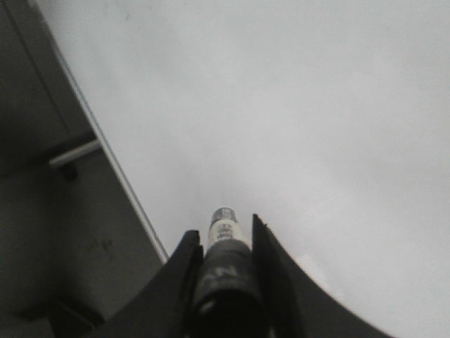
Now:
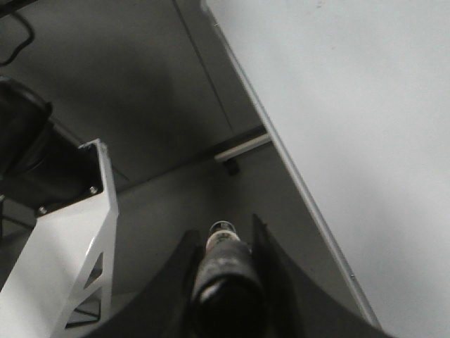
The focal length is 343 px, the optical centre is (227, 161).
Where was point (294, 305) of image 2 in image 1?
on the gripper
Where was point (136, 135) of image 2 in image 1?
out of view
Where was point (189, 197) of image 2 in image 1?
[19, 206]
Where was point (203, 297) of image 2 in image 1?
on the gripper
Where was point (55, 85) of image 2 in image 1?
out of view
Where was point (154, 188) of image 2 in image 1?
out of view
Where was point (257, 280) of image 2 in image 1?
on the gripper
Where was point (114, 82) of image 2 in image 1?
out of view
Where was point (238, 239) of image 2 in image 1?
on the gripper
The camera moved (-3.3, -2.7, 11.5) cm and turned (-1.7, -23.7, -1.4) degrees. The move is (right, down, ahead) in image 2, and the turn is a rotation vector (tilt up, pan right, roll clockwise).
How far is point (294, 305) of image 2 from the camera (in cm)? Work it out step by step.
Same point in image 1: it moves with the camera, so can't triangulate
Estimated depth ~ 7.0 cm
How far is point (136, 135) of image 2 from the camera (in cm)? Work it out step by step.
Same point in image 1: out of view, so can't triangulate
Estimated depth ~ 100.6 cm
